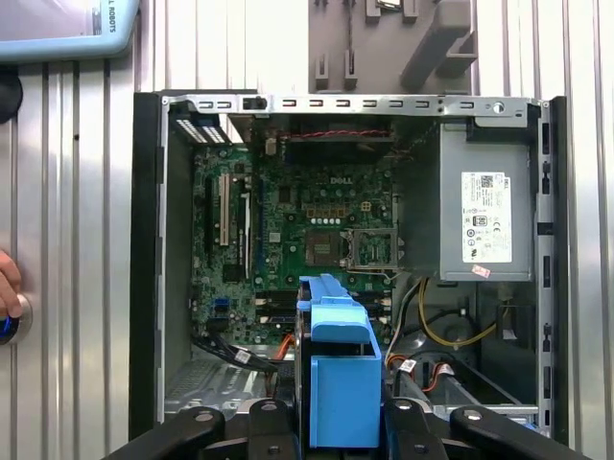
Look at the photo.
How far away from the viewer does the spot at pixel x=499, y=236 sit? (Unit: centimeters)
32.5 centimeters
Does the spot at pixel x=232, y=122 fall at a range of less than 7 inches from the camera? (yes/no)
no
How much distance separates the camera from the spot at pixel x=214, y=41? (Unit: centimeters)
49.2 centimeters
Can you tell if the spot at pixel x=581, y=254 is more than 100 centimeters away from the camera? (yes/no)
no
